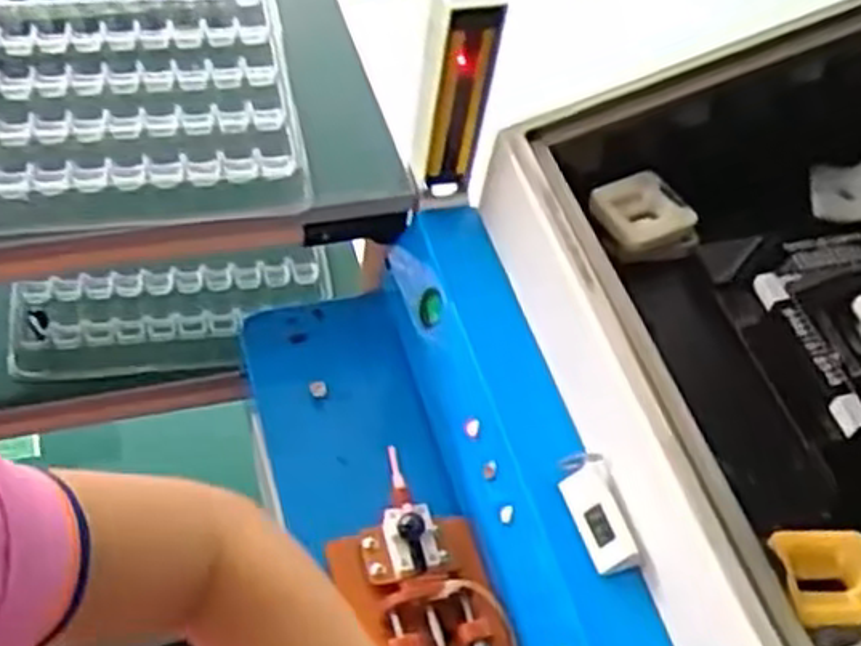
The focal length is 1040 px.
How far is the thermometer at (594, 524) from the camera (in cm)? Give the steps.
Edges: (576, 464), (621, 571)
Physical size ≈ 6.3 cm
Apparent size = √((621 - 576)² + (571 - 464)²) = 116 px
Depth = focal length × physical size / apparent size = 1040 × 6.3 / 116 = 56.5 cm
